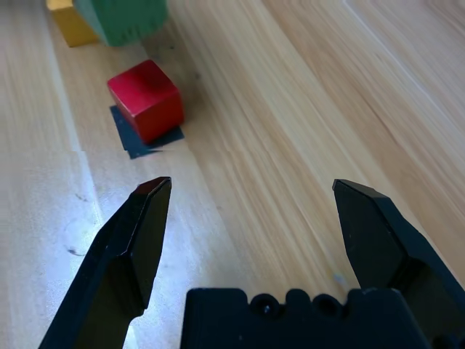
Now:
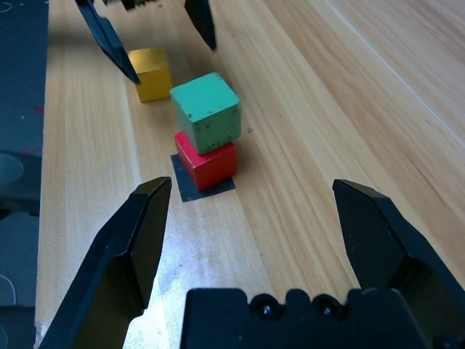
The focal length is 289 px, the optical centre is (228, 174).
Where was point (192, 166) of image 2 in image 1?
[131, 114]
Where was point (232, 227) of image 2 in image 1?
[184, 180]
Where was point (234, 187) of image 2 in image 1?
[182, 136]
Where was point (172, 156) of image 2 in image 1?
[111, 107]
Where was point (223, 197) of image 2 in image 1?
[172, 149]
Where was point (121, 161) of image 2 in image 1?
[52, 117]
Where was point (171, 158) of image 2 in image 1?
[111, 110]
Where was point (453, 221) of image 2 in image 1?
[401, 156]
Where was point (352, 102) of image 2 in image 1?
[305, 39]
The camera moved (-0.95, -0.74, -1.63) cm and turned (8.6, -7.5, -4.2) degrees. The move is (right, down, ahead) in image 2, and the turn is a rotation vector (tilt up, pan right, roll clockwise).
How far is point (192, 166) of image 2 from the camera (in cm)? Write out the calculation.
Same point in image 1: (131, 114)
Lens distortion: small
With the camera's turn undone = (131, 114) rotated by (-8.6, 7.5, 4.2) degrees = (176, 154)
Shift in x = 176 - 192 = -16 px
Pixels from centre = 176 - 228 = -52 px
Depth = (focal length · move right - pixels from centre · move ahead) / shift = (289 · (-0.95) - (-52) · (-1.63)) / (-16) = (-274.55 - 84.76) / (-16) = -359.31 / (-16) = 22.5 cm
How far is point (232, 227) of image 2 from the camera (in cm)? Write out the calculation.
Same point in image 1: (184, 180)
Lens distortion: small
With the camera's turn undone = (184, 180) rotated by (-8.6, 7.5, 4.2) degrees = (220, 222)
Shift in x = 220 - 232 = -12 px
Pixels from centre = 220 - 228 = -8 px
Depth = (focal length · move right - pixels from centre · move ahead) / shift = (289 · (-0.95) - (-8) · (-1.63)) / (-12) = (-274.55 - 13.04) / (-12) = -287.59 / (-12) = 24.0 cm
